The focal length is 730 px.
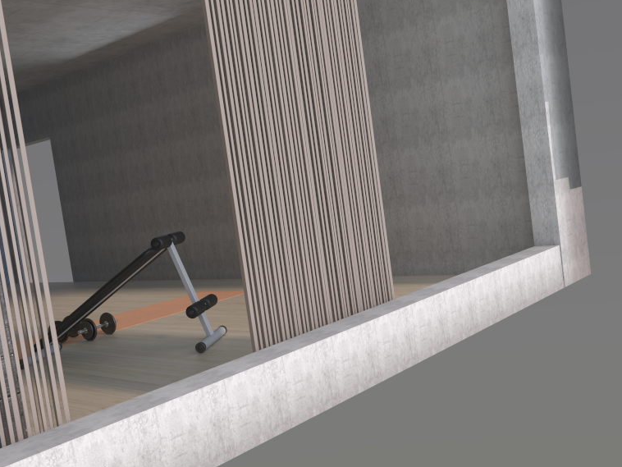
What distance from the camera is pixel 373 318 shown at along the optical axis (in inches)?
140

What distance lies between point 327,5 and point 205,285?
15.0 feet

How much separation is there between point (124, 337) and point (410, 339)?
8.19 feet

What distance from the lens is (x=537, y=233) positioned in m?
5.36

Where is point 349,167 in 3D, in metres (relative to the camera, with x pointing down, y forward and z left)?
(-0.34, 3.80, -0.20)

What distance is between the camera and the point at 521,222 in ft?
18.9

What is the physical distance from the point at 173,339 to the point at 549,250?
2695mm

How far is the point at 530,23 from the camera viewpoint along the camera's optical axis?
518cm

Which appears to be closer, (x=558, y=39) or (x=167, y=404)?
(x=167, y=404)

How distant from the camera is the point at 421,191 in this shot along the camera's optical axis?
249 inches

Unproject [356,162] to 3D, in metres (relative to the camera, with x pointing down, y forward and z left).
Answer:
(-0.37, 3.85, -0.24)

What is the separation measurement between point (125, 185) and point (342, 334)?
20.7 ft

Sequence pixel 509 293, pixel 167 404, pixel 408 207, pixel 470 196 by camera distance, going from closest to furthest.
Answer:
pixel 167 404
pixel 509 293
pixel 470 196
pixel 408 207

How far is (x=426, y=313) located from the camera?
390 cm

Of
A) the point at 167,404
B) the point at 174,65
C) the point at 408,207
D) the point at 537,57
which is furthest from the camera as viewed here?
the point at 174,65

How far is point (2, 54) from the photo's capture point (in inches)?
306

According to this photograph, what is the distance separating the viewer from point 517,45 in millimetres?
5261

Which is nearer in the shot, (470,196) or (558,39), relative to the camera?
(558,39)

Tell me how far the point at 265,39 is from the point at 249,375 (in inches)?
60.6

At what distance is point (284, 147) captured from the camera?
11.2 ft

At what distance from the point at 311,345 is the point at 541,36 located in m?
3.22

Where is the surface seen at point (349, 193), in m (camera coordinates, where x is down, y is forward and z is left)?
(-0.21, 3.79, -0.20)

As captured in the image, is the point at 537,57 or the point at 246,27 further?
the point at 537,57
